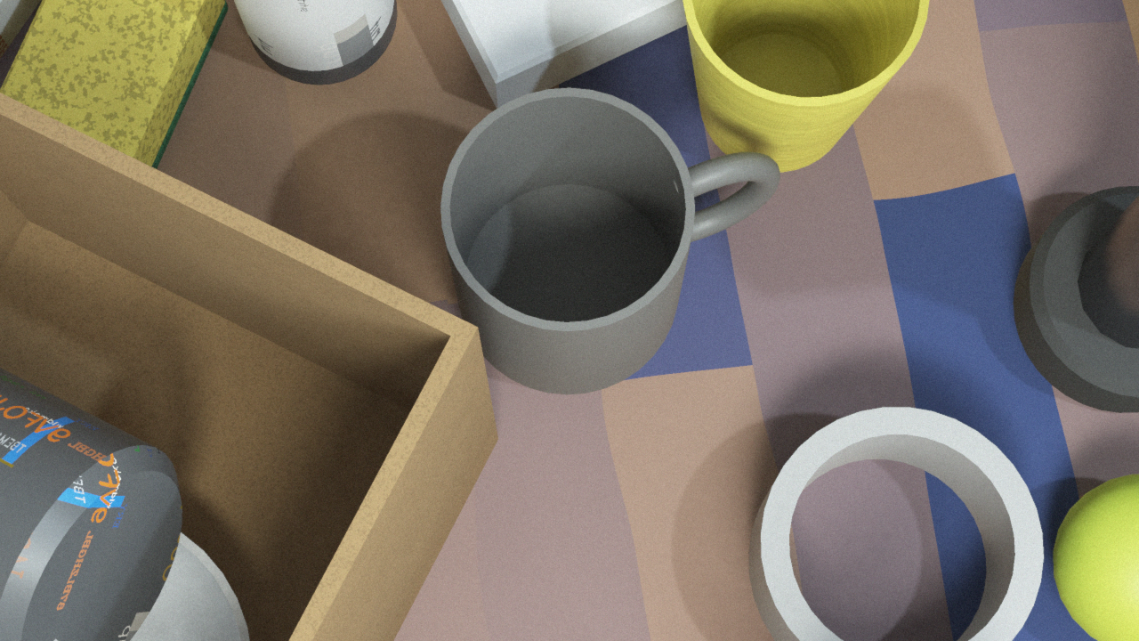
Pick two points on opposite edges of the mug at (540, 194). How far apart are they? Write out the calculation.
Real span ≈ 8.9 cm
Opposite edges: (465, 138), (678, 297)
Apparent span = √((678 − 465)² + (297 − 138)²) = 266 px
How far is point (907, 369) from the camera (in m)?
0.741
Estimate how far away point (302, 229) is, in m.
0.754
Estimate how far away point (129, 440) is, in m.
0.627
